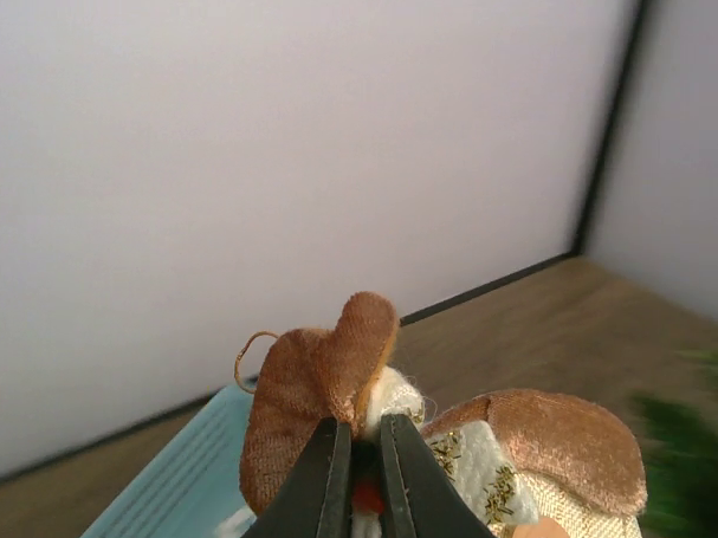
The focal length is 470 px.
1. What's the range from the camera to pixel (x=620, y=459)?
about 10.4 centimeters
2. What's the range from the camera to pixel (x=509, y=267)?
about 86.7 centimeters
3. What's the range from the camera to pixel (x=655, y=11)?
about 71.8 centimeters
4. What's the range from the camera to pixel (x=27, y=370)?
about 47.9 centimeters
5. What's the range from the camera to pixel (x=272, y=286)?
about 59.7 centimeters
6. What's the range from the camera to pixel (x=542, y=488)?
about 9.9 centimeters
